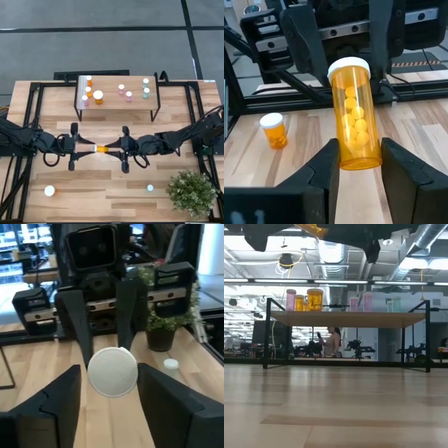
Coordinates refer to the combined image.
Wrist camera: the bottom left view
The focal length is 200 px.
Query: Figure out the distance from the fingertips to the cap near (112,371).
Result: 0.8 centimetres
